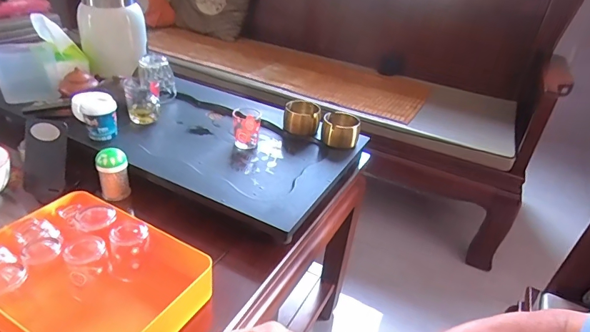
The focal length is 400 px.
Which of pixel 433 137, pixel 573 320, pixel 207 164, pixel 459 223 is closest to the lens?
pixel 573 320

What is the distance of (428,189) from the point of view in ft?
4.519

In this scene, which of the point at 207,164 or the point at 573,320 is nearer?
the point at 573,320

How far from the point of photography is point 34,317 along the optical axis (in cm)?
49.8

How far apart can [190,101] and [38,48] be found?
37.8cm

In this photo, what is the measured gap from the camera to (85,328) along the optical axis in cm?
50.7

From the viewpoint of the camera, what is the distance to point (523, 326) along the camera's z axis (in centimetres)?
36.3

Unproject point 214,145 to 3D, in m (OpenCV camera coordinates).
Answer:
(-0.161, -0.041, 0.811)

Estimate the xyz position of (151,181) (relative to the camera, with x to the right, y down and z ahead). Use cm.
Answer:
(-24.8, 2.7, 69.9)

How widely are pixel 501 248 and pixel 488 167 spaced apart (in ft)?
1.099

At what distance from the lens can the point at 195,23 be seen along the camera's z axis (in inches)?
79.05

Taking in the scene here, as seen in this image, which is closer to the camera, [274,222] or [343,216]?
[274,222]

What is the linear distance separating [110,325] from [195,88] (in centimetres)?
64.0

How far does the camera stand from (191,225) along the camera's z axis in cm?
70.4

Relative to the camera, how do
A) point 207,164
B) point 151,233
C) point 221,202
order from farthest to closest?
point 207,164 > point 221,202 > point 151,233

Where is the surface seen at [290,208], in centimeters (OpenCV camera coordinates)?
(-0.7, 6.8, 65.0)

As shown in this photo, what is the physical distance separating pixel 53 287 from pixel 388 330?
3.338 ft

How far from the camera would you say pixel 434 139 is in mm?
1282

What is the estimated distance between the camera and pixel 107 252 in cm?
53.4

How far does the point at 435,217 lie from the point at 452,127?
1.266 ft

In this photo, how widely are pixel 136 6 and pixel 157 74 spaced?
18.1 cm

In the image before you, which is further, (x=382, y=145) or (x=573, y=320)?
(x=382, y=145)

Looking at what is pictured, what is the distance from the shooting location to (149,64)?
919 mm
